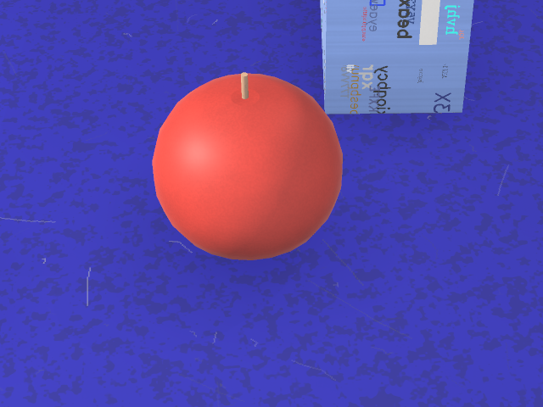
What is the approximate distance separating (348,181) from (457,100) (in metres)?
0.067

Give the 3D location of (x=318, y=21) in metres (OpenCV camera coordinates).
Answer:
(0.023, -0.089, 0.618)

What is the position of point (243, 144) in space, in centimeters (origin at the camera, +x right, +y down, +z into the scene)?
(-1.0, -2.1, 45.1)

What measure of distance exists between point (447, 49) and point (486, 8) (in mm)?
96

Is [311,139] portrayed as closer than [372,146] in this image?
Yes

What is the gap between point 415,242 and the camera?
0.501 metres

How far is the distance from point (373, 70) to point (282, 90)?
0.088 m

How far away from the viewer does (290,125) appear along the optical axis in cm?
45.7

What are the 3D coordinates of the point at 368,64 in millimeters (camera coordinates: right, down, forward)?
(42, -60, 544)

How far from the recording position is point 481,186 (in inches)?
20.68

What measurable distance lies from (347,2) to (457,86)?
6.6 cm

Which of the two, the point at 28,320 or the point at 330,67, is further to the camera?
the point at 330,67

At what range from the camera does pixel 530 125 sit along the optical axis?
0.555 meters

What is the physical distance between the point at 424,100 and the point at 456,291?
109 millimetres

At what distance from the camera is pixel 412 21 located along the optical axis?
52.9 centimetres

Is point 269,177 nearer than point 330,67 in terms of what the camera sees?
Yes

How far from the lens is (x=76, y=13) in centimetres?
62.7

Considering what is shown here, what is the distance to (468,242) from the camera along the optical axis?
50.1 centimetres

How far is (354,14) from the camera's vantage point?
20.75 inches

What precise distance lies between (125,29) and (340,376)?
0.241m

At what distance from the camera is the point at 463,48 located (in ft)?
1.766
